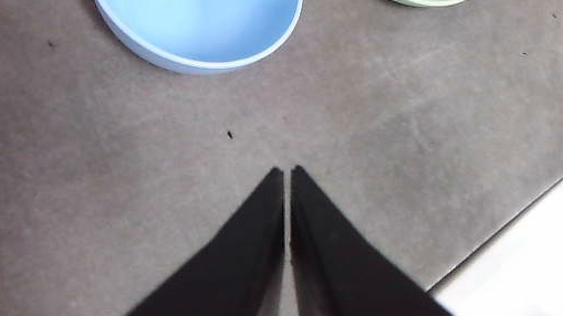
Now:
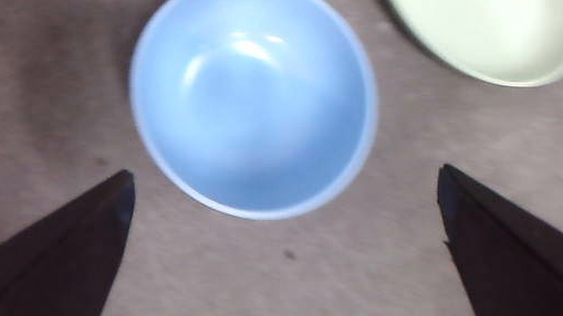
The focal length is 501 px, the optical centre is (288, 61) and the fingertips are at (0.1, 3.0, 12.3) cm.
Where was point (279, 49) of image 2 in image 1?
out of view
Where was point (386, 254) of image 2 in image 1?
[318, 140]
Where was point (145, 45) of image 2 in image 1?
out of view
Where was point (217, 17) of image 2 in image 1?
out of view
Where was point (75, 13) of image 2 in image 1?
out of view
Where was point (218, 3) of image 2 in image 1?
out of view
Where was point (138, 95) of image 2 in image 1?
out of view
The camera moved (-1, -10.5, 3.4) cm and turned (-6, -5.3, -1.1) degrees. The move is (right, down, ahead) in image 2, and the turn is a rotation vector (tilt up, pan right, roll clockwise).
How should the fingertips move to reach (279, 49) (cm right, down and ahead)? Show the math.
In image 1: out of view, so can't triangulate
Estimated depth: about 32.7 cm
Right of the camera = (x - centre x) * depth / focal length = (279 - 288) * 32.7 / 501 = -0.6 cm
Down from the camera = (y - centre y) * depth / focal length = (49 - 61) * 32.7 / 501 = -0.8 cm
Offset = (right, down, depth) - fingertips = (-0.6, -0.8, 32.7) - (0.1, 3.0, 12.3) = (-0.7, -3.8, 20.4) cm
Between the fingers? no
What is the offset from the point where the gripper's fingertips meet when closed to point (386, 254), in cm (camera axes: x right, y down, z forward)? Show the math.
In image 1: (318, 140)
Lens distortion: small
Corrected for the turn = (318, 140) rotated by (6, 5.3, 1.1) degrees = (363, 88)
Disparity in y = 88 - 254 = -166 px
Pixels from centre = 88 - 61 = 27 px
Depth = (focal length * move down - pixels from centre * move ahead) / disparity = (501 * (-10.5) - 27 * 3.4) / (-166) = (-5260.5 - 91.8) / (-166) = -5352.3 / (-166) = 32.2 cm
Right of the camera = (x - centre x) * depth / focal length = (386 - 288) * 32.2 / 501 = 6.3 cm
Down from the camera = (y - centre y) * depth / focal length = (254 - 61) * 32.2 / 501 = 12.4 cm
Offset = (right, down, depth) - fingertips = (6.3, 12.4, 32.2) - (0.1, 3.0, 12.3) = (6.2, 9.4, 19.9) cm
Between the fingers? no
